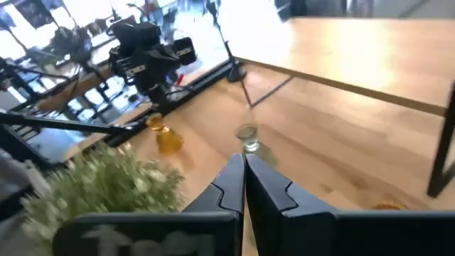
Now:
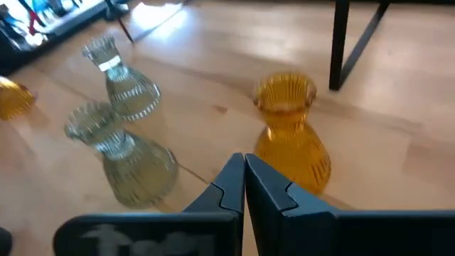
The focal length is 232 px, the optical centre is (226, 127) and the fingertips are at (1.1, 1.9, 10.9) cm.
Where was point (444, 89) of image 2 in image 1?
out of view
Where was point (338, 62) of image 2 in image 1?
[439, 168]
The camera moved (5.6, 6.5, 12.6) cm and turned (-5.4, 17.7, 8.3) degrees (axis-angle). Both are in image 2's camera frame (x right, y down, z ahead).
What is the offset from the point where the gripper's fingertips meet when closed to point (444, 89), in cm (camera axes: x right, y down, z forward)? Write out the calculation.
In image 1: out of view, so can't triangulate
Estimated depth: about 21.8 cm
Right of the camera: about 20.8 cm
Down from the camera: about -3.6 cm
From the fingertips = (right, down, depth) - fingertips = (20.8, -3.6, 21.8) - (1.1, 1.9, 10.9) = (19.7, -5.5, 10.9) cm
Between the fingers? no
